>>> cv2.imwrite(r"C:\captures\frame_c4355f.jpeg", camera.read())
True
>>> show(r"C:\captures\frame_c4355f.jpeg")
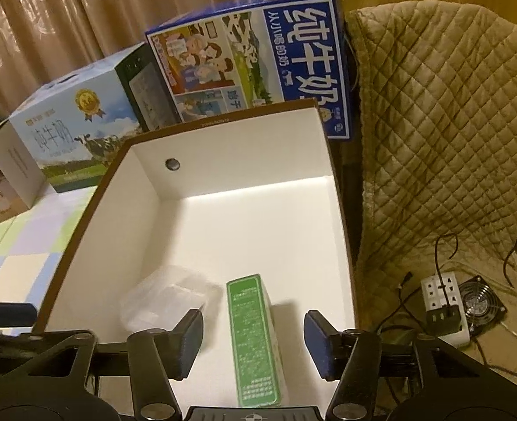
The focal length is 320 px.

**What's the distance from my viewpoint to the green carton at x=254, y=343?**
~0.229 m

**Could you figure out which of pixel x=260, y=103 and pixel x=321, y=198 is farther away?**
Pixel x=260, y=103

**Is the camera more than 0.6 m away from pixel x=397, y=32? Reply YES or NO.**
NO

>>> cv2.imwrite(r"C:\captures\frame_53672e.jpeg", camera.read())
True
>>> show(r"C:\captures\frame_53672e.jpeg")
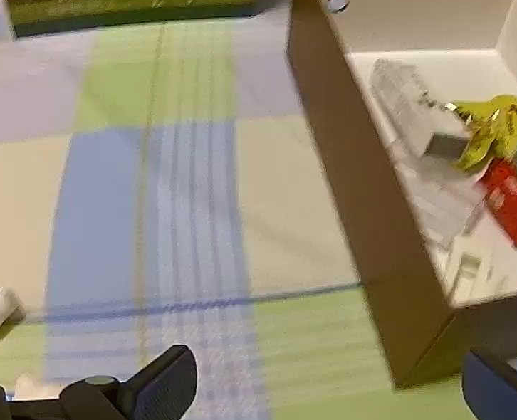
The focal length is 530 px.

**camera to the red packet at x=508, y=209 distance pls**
~0.374 m

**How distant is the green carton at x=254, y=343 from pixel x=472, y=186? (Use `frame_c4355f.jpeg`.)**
~0.541 m

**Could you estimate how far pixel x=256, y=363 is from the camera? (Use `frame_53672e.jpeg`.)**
~0.329 m

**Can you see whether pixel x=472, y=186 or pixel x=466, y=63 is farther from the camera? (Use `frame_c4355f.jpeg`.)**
Pixel x=472, y=186

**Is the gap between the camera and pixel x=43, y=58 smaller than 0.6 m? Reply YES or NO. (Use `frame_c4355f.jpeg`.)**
NO

